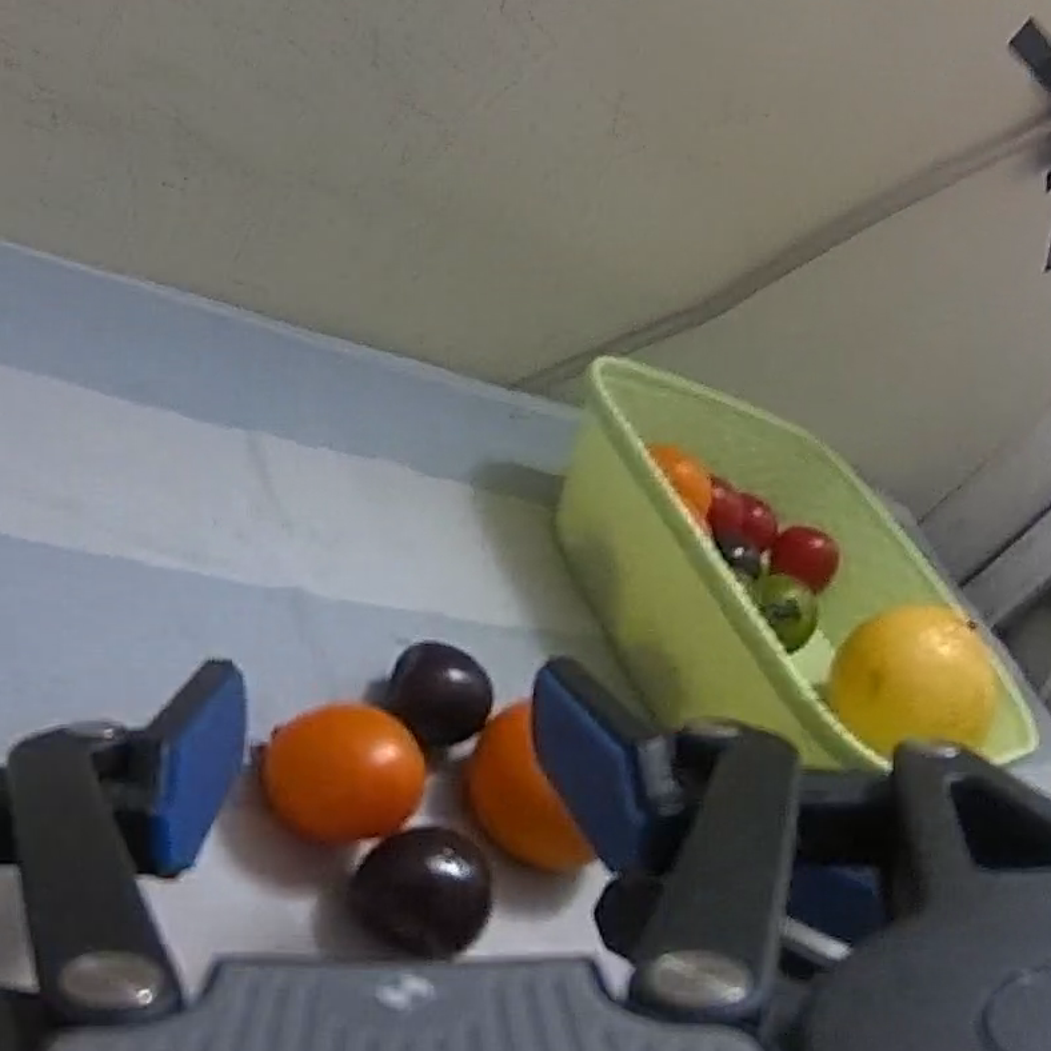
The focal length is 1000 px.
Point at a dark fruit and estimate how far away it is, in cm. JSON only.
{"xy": [422, 887], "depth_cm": 16.2}
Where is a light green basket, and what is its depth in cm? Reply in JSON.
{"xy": [696, 646], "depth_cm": 25.4}
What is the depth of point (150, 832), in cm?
9.2
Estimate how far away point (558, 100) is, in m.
0.307
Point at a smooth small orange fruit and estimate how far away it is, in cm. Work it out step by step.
Location: (340, 767)
Edge pixels: (261, 786), (425, 760)
Size in pixels = √((425 − 261)² + (786 − 760)²) = 166 px
Physical size ≈ 3.0 cm
Depth = focal length × physical size / size in pixels = 1000 × 3.0 / 166 = 18.1 cm
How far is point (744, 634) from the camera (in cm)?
23.7
